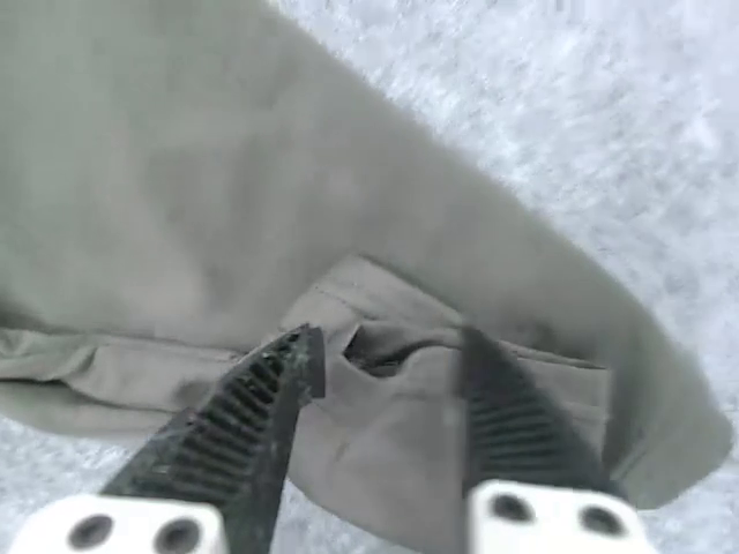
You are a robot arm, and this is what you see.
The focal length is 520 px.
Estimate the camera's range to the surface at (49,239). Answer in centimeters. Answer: 16.8 centimeters
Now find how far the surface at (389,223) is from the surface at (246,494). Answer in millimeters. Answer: 93 millimeters
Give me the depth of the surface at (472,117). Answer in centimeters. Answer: 17.3 centimeters
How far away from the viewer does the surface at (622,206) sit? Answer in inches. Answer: 7.3 inches
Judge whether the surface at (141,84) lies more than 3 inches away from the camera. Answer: yes
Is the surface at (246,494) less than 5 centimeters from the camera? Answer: no
